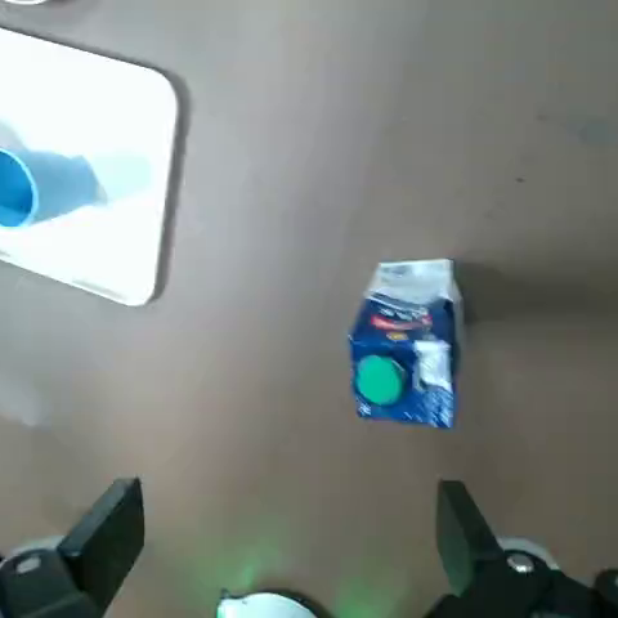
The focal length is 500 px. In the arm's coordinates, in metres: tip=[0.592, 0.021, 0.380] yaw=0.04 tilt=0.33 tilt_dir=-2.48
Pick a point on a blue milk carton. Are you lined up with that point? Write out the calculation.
Blue milk carton: at (403, 337)
Where the gripper would land: (414, 254)
Offset right in the image ≈ 0.015 m (measured in the arm's xy plane; from this camera angle, the point appears left of the landing spot)
Offset up in the image ≈ -0.012 m
Image right, in the arm's axes = (cos(yaw), sin(yaw)) = (cos(0.04), sin(0.04)) = (0.999, 0.040)
Image up, in the arm's axes = (-sin(yaw), cos(yaw)) = (-0.040, 0.999)
Move = offset right × image right + offset up × image up = 0.015 × (0.999, 0.040) + (-0.012) × (-0.040, 0.999) = (0.015, -0.011) m
Goal = tip + move = (0.592, 0.021) + (0.015, -0.011) = (0.607, 0.010) m
Length of the move = √(0.015² + (-0.011)²) = 0.019 m
Lined up (within 0.02 m)? 0.019 < 0.02, so yes
